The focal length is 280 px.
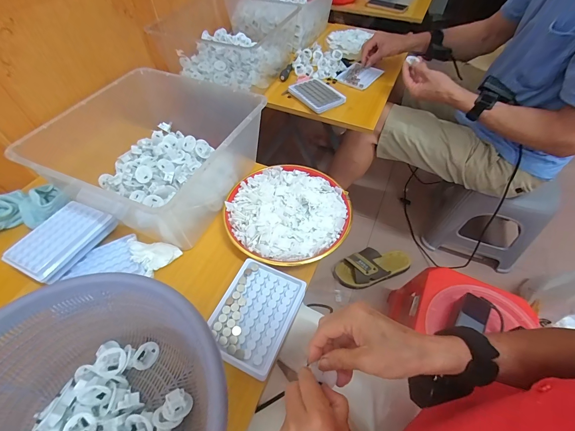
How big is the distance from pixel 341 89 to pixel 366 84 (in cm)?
6.9

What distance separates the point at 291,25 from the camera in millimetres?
812

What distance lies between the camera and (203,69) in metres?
0.776

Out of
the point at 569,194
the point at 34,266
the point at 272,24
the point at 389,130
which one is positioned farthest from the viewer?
the point at 569,194

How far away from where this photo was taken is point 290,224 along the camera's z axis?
0.477 meters

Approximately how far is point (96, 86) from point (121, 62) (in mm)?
83

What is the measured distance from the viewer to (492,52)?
0.835m

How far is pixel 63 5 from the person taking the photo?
525mm

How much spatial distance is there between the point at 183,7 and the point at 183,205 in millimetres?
603

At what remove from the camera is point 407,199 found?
1.162m

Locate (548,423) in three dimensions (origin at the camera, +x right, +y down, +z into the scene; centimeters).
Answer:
(18.1, 14.5, 19.7)

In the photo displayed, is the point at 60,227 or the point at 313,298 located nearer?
the point at 60,227

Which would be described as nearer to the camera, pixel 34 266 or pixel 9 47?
pixel 34 266

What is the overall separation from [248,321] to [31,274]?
1.014 ft

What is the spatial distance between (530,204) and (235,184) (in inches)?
32.06

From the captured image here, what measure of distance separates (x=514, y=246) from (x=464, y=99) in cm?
54.1

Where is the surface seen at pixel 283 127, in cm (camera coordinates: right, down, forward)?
(-1.9, -40.8, 131.7)

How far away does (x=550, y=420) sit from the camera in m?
0.198

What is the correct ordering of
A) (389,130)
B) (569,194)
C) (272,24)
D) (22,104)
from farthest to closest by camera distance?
(569,194) → (272,24) → (389,130) → (22,104)

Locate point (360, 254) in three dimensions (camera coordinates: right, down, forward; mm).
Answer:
(243, 131, 949)

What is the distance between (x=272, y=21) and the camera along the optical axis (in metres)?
0.835

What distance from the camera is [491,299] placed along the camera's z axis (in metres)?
0.636

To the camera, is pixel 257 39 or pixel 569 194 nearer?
pixel 257 39
